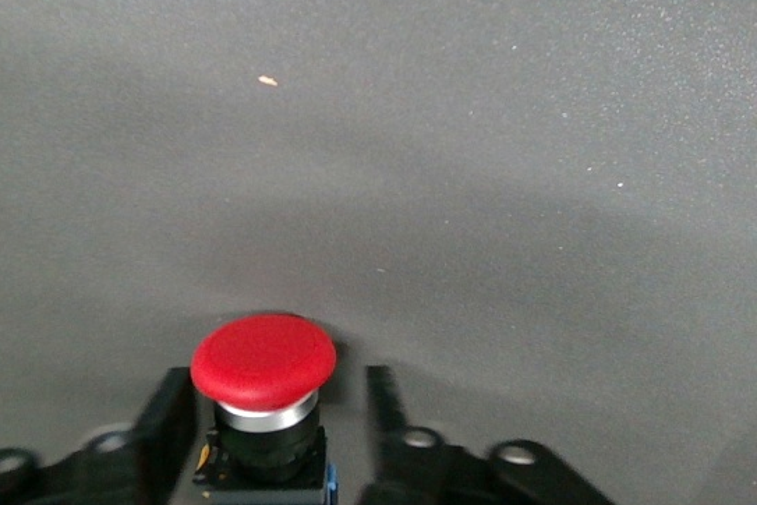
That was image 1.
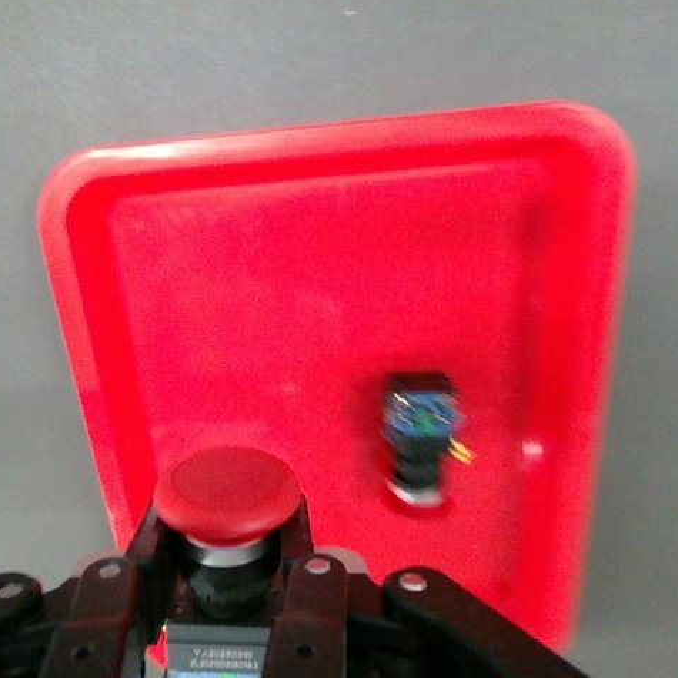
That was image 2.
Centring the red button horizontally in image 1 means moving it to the right.
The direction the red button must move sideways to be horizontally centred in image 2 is right.
